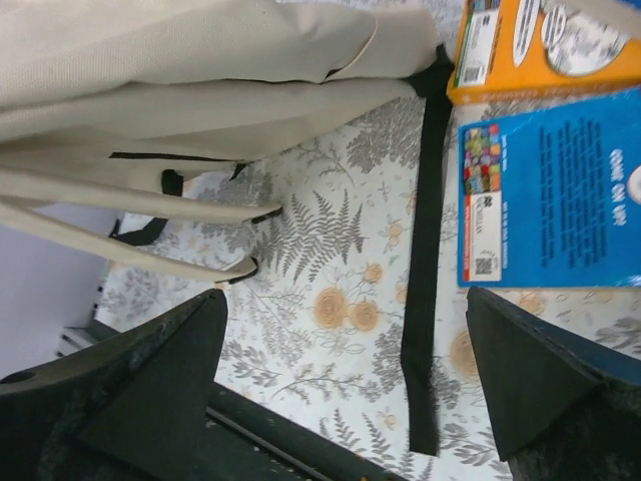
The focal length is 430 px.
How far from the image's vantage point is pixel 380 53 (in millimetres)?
304

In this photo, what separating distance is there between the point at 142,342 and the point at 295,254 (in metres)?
0.36

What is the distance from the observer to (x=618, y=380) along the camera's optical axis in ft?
0.22

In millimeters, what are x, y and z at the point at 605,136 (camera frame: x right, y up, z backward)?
(189, 69, -274)

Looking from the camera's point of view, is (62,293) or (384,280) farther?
(62,293)

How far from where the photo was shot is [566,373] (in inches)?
3.05

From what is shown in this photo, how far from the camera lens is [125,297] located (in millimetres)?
669

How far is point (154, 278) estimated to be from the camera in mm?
628

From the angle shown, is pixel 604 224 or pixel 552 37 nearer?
pixel 604 224

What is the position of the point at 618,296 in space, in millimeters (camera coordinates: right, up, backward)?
(195, -36, -269)

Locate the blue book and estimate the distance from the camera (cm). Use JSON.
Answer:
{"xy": [610, 200], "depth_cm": 26.6}

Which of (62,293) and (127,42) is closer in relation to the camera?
(127,42)

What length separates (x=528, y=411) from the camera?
0.311 ft

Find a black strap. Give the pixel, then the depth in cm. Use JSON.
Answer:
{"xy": [425, 261], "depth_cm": 36.3}

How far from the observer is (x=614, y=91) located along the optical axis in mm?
290

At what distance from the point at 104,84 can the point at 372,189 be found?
242mm

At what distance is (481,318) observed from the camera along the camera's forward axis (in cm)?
12.9

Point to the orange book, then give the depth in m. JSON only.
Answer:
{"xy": [560, 50], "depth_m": 0.308}

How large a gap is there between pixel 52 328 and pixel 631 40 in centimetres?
87.7

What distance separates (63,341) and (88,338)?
0.08 meters
